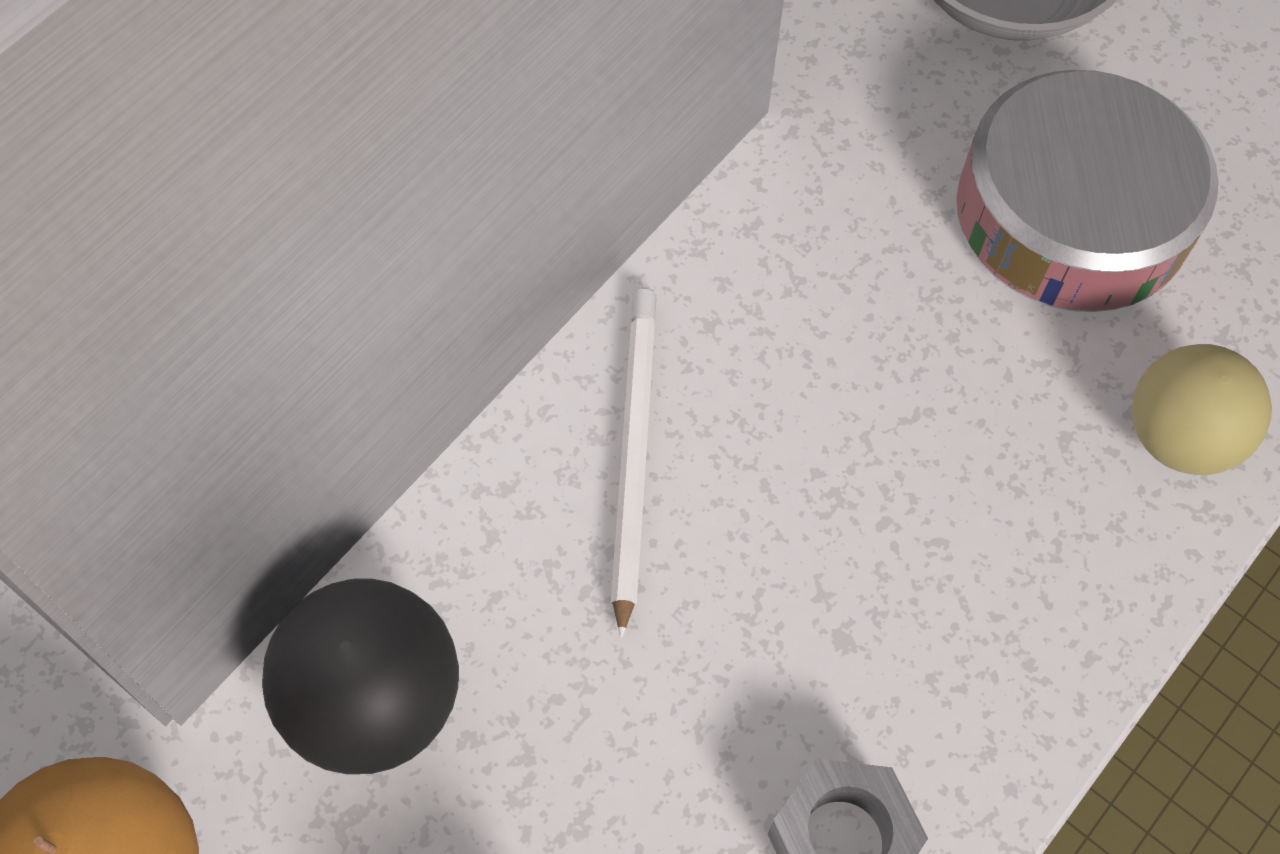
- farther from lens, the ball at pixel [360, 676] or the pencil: pencil
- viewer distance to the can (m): 0.508
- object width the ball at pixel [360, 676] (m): 0.055
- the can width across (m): 0.083
